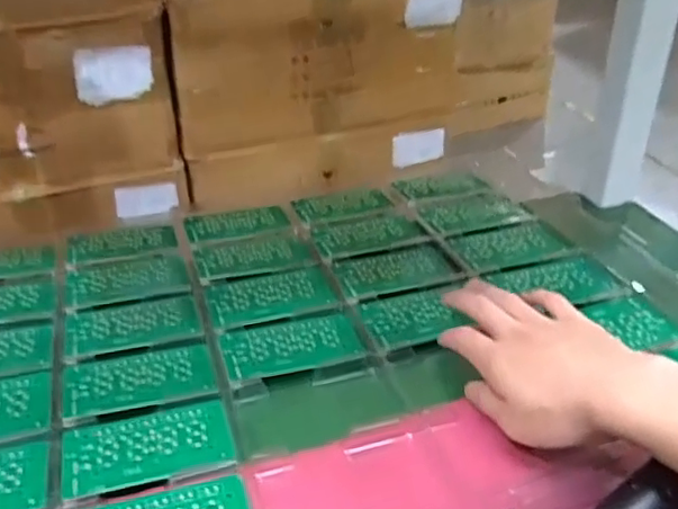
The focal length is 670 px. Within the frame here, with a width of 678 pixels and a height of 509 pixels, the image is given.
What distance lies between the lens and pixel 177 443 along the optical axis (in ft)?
1.441

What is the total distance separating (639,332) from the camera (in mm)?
527

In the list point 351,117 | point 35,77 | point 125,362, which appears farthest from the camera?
point 351,117

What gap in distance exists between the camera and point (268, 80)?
1.119 meters

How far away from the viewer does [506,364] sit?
43.0cm

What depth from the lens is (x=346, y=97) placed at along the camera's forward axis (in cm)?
117.4

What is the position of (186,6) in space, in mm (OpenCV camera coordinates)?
(-229, -371, 1001)

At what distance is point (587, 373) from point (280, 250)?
1.086 feet

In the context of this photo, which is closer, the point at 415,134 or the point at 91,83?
the point at 91,83

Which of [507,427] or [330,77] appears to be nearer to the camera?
[507,427]

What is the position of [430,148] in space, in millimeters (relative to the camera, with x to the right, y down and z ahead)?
(175, -204, 1301)

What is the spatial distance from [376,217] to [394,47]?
1.774 ft

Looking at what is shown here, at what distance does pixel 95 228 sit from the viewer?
109.4cm

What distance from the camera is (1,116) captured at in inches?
38.51

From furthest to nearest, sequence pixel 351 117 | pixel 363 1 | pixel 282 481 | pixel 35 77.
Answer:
pixel 351 117 > pixel 363 1 > pixel 35 77 > pixel 282 481

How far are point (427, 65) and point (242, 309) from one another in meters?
0.763

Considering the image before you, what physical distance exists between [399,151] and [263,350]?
33.39 inches

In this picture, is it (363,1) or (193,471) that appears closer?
(193,471)

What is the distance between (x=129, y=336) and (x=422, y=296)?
24.3 cm

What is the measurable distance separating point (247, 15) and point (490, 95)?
1.840 meters

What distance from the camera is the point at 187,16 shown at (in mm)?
1009

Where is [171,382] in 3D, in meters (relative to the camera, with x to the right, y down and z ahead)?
(-0.123, 0.094, 0.490)

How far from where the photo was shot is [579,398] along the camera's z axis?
0.379 meters
